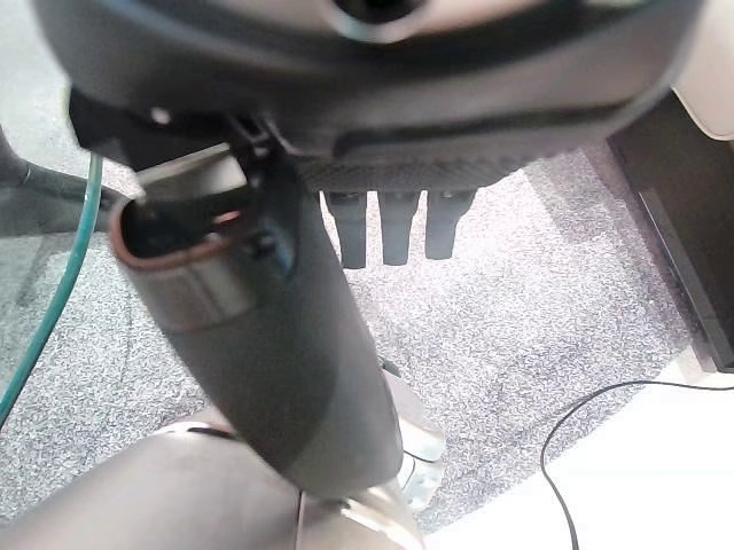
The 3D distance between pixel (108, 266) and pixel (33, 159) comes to 9.0 in.
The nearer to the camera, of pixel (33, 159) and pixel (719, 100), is pixel (719, 100).
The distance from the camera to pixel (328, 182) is 2.8 in.
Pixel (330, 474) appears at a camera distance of 4.1 in.
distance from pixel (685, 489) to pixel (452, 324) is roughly 19.5 in
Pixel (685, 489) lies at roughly 23.1 in from the camera.
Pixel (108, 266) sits 22.5 in from the camera.
